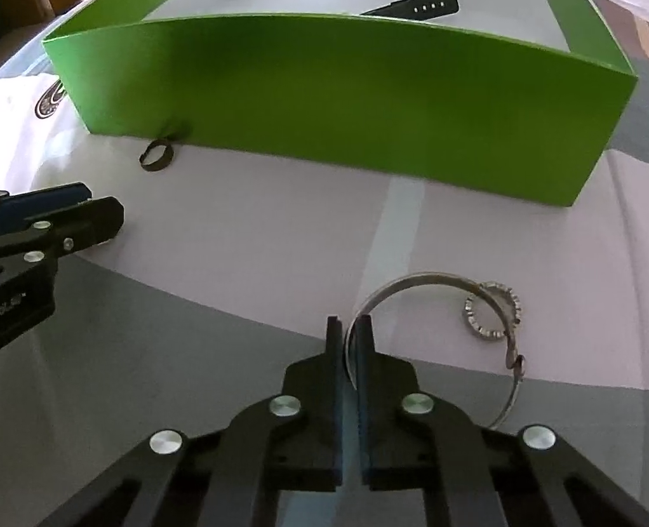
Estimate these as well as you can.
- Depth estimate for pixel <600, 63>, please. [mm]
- 92 millimeters
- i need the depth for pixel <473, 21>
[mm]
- 239 millimeters
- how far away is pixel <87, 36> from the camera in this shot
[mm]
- 140 millimeters
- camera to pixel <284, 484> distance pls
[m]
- 0.070 meters
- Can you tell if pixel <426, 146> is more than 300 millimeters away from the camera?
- No
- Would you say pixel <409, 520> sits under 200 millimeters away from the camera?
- Yes
